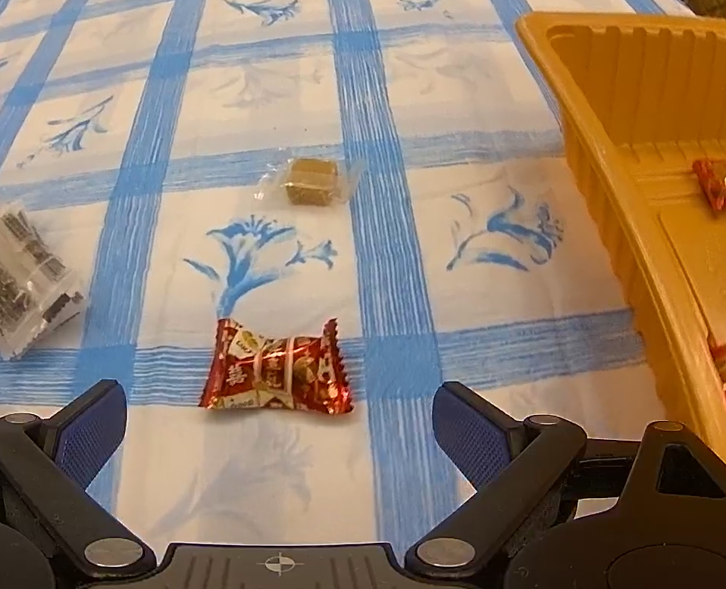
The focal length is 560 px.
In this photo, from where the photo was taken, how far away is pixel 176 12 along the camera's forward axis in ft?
1.24

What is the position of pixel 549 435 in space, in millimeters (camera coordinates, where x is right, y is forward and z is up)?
(32, 90, -24)

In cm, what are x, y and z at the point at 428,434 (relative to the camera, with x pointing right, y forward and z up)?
(2.4, 19.8, -5.0)

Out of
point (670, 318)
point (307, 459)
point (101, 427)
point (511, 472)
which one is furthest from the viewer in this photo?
point (307, 459)

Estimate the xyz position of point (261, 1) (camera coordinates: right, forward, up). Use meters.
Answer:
(-0.070, 0.378, 0.219)

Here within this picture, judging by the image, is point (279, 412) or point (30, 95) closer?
point (279, 412)

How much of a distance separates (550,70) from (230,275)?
6.25 inches

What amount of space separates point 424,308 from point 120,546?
18.0 cm

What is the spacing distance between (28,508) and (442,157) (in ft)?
0.81

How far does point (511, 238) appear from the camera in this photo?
24.4 centimetres

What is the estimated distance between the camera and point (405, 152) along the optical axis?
0.907 ft

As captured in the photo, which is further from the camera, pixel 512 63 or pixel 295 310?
pixel 512 63

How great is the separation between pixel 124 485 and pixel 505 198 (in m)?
0.20

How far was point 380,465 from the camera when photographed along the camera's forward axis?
0.19m

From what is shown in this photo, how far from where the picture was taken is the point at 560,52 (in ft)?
0.77

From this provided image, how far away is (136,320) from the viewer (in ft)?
0.75

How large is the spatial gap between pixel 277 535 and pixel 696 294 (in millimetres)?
200

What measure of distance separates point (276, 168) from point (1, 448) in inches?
8.70

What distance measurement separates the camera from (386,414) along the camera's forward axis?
20.3 centimetres

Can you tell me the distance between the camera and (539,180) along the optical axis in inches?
10.34

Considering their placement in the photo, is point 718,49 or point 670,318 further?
point 718,49

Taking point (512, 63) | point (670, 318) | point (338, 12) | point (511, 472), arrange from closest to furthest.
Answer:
point (511, 472), point (670, 318), point (512, 63), point (338, 12)

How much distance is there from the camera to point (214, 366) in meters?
0.20
